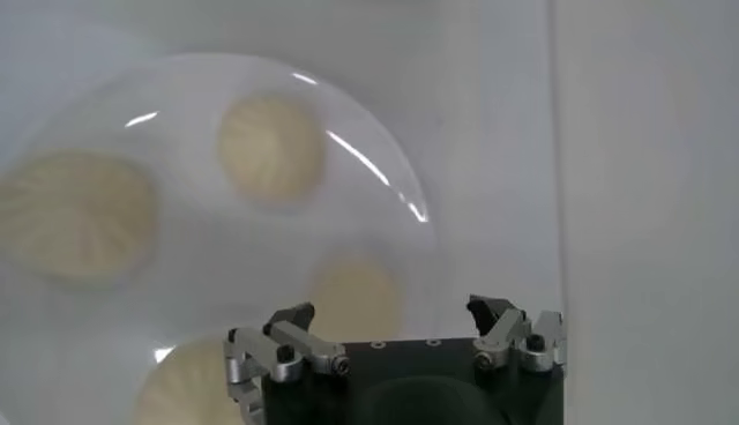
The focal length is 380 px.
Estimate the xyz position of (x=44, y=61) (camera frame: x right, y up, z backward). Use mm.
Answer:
(-237, 114, -272)

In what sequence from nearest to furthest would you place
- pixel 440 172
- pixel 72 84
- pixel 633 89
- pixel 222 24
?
pixel 72 84
pixel 222 24
pixel 440 172
pixel 633 89

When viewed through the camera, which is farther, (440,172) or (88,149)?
(440,172)

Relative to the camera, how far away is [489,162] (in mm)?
407

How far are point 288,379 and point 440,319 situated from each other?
237mm

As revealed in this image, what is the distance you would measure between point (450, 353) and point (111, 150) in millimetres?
266

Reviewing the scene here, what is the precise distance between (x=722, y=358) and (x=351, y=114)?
56.8 cm

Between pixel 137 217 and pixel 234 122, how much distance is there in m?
0.102

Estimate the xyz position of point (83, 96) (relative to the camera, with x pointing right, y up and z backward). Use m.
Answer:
(-0.213, 0.091, -0.277)

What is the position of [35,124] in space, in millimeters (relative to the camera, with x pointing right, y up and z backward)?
(-236, 67, -263)

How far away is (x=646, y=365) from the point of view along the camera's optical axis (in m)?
0.440

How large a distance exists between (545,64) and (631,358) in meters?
0.361

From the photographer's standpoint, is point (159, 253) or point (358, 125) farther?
point (358, 125)

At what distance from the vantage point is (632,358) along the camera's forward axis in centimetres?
43.3

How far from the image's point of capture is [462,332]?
0.362 m

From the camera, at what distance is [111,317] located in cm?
26.0

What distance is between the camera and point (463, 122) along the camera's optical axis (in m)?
0.403

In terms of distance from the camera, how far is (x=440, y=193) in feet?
1.242

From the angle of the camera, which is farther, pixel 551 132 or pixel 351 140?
pixel 551 132

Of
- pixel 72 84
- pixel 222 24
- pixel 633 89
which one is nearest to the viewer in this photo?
pixel 72 84

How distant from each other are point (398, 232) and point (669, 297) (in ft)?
1.240

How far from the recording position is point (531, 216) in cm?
41.6

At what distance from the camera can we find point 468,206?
1.275 ft
